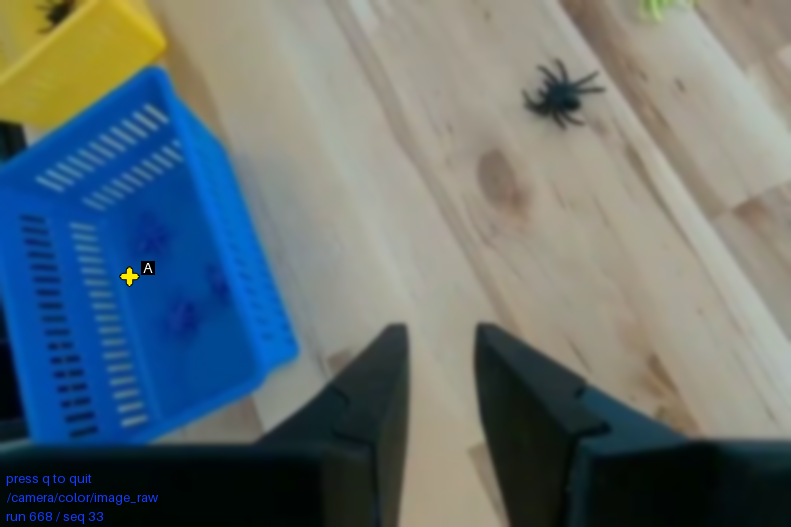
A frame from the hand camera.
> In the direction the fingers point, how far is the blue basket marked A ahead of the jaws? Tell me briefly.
Estimated 6.0 inches.
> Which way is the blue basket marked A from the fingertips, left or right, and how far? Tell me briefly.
6.5 inches left, approximately.
